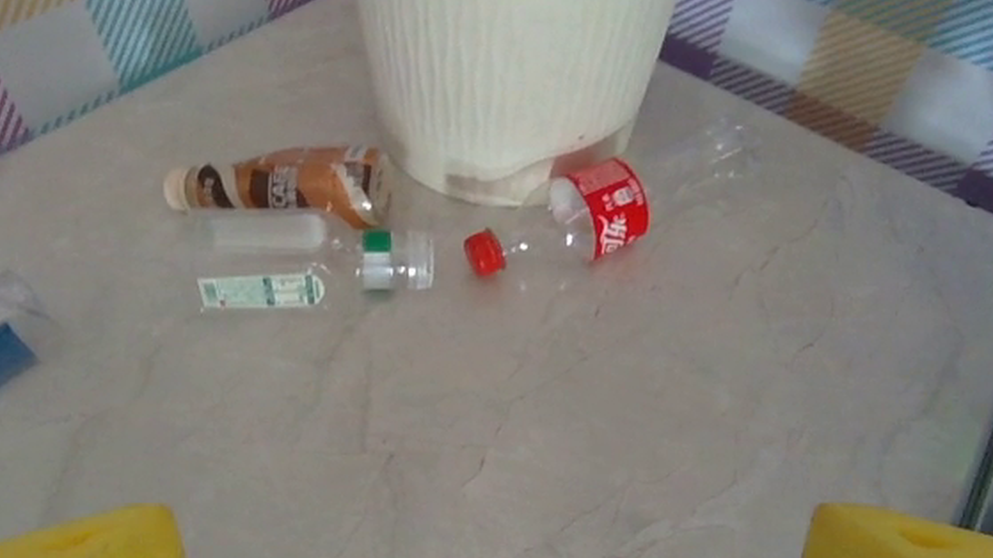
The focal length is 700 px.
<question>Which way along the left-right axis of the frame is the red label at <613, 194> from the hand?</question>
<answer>right</answer>
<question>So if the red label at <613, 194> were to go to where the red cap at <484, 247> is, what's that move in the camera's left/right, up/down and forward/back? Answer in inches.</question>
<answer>left: 3.6, down: 1.5, back: 0.2</answer>
